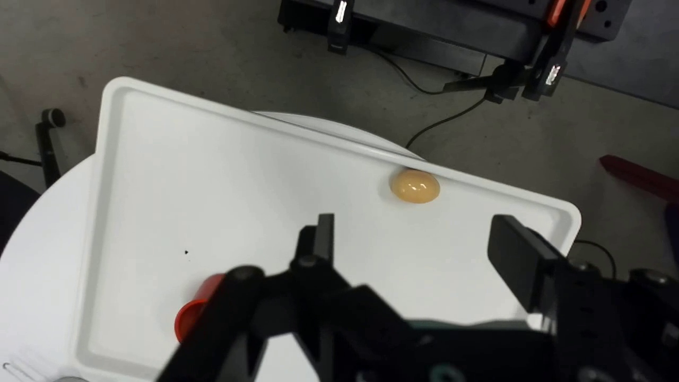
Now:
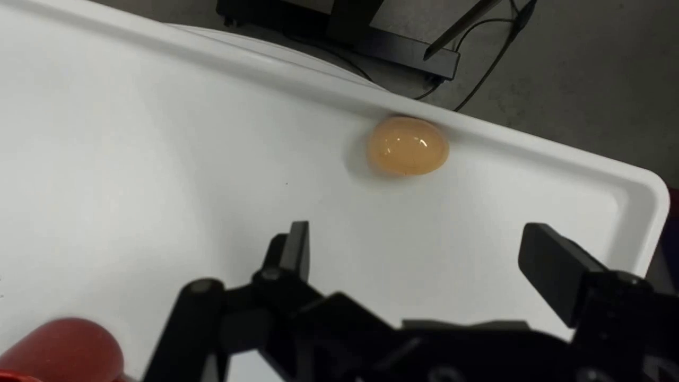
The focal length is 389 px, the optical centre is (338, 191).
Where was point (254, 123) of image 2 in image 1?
[324, 170]
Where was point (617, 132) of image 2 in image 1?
[633, 119]
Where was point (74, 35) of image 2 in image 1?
[224, 123]
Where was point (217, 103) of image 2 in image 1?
[303, 159]
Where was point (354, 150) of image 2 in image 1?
[384, 186]
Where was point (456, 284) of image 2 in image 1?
[446, 265]
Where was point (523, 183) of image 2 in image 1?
[490, 206]
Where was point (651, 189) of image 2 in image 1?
[569, 213]
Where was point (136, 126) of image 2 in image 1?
[257, 172]
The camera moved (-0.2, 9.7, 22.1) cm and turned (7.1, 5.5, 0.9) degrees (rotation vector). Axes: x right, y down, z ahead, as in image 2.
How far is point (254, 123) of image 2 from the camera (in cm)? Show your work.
Match in image 1: (324, 170)
Lens distortion: small
Without the rotation = (324, 170) rotated by (-7.1, -5.5, -0.9) degrees = (286, 219)
Parallax in y = 219 − 123 = 96 px
Pixels from centre = 219 − 191 = 28 px
Depth = (focal length × move down − pixels from centre × move ahead) ÷ parallax = (389 × 9.7 − 28 × 22.1) ÷ 96 = (3773.3 − 618.8) ÷ 96 = 3154.5 ÷ 96 = 32.9 cm
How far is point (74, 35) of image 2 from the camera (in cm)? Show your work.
Match in image 1: (224, 123)
Lens distortion: small
Without the rotation = (224, 123) rotated by (-7.1, -5.5, -0.9) degrees = (183, 173)
Parallax in y = 173 − 35 = 138 px
Pixels from centre = 173 − 191 = -18 px
Depth = (focal length × move down − pixels from centre × move ahead) ÷ parallax = (389 × 9.7 − (-18) × 22.1) ÷ 138 = (3773.3 − (-397.8)) ÷ 138 = 4171.1 ÷ 138 = 30.2 cm
